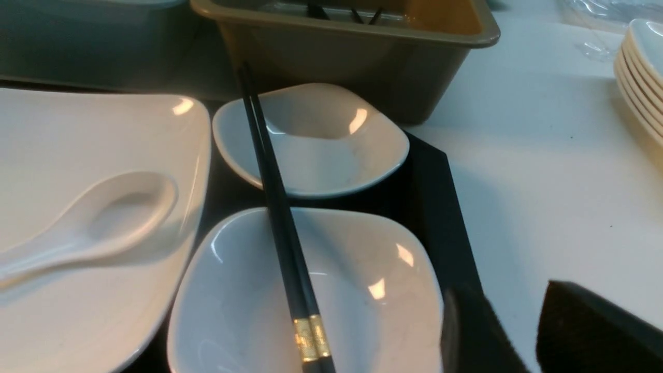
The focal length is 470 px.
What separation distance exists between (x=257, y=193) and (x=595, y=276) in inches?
8.94

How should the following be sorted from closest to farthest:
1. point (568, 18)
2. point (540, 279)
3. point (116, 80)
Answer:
point (540, 279) → point (116, 80) → point (568, 18)

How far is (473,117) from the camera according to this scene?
433 millimetres

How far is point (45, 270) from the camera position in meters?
0.254

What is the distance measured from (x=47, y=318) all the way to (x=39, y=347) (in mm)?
16

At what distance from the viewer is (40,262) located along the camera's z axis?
25.5 centimetres

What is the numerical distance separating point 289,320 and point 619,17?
657mm

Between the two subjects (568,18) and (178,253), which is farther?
(568,18)

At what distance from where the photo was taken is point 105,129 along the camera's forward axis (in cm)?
33.8

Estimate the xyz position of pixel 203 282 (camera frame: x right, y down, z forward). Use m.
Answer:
(-0.071, 0.045, 0.243)

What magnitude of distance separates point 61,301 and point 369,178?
0.620ft

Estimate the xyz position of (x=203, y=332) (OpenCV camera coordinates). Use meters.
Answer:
(-0.068, 0.068, 0.232)

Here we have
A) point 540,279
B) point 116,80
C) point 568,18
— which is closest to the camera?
point 540,279

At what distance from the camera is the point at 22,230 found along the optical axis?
272 mm

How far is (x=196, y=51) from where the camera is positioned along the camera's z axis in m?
0.455

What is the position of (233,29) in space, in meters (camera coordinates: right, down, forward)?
(-0.077, -0.118, 0.337)

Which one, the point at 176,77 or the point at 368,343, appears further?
the point at 176,77

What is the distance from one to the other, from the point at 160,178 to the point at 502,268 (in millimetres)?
224

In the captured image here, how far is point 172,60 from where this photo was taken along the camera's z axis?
0.408 metres

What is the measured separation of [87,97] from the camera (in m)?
0.354

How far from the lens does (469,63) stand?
1.679ft

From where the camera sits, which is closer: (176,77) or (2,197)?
(2,197)

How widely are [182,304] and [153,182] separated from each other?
0.099 metres
